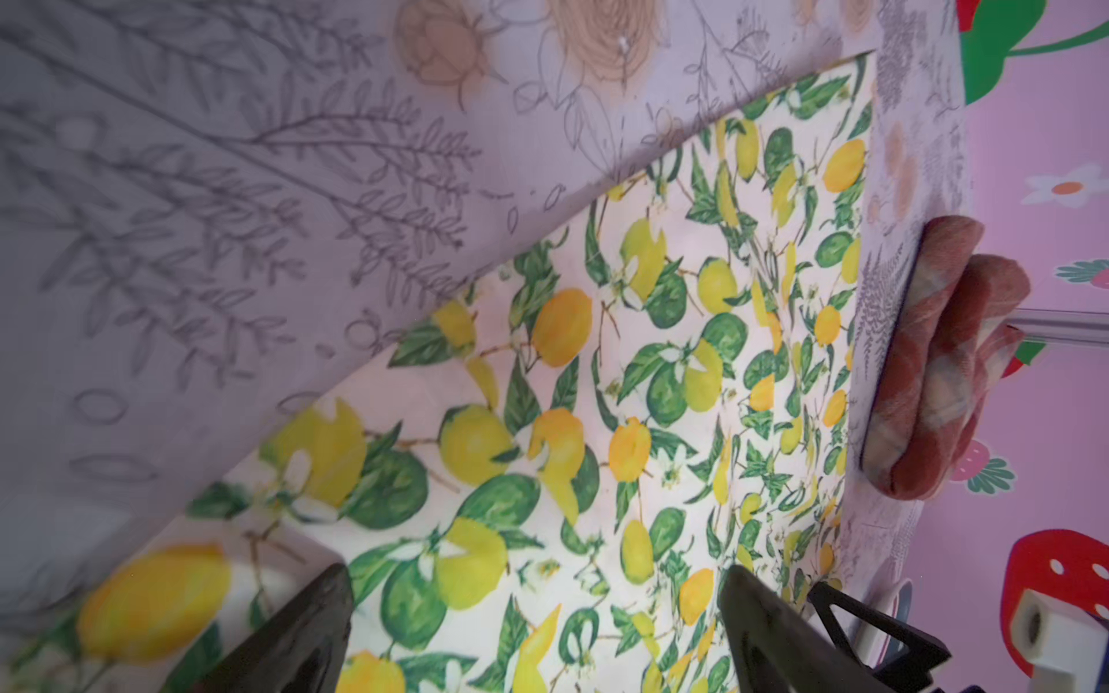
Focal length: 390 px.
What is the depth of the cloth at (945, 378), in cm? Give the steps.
True size ≈ 19.2 cm
Opposite edges: (909, 499), (982, 254)
Size in the image = √((982 − 909)² + (499 − 254)²) = 256 px
Distance from the camera = focal length × true size ÷ size in the image = 390 × 19.2 ÷ 256 = 29.2 cm
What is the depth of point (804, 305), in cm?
20.1
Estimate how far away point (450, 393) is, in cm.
10.3
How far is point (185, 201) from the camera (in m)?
0.070
